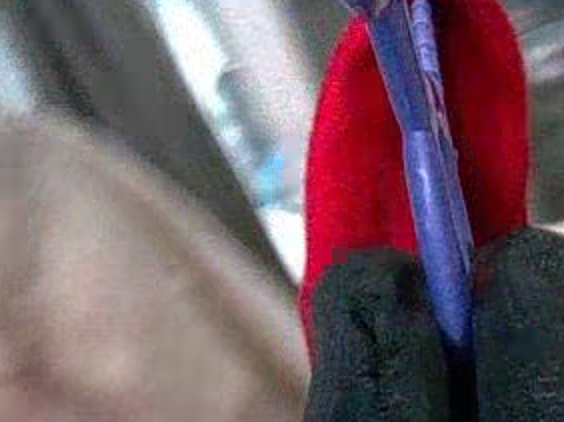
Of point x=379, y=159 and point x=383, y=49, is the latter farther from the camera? no
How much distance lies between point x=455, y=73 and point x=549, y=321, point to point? Point x=549, y=321 lies at a distance from point x=455, y=73 of about 2.3 inches.
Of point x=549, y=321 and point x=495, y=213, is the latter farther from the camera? yes
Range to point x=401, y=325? Relative to the camera, point x=401, y=325 sits at a depth of 2.9 inches.
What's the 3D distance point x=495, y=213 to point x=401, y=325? Measured in 3D, the distance from point x=495, y=213 to point x=401, y=325 is 2.0 inches.
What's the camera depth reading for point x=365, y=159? Point x=365, y=159 appears at a camera distance of 4.9 inches.
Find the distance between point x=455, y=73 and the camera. The camera sees point x=455, y=73 at a depth of 4.6 inches.
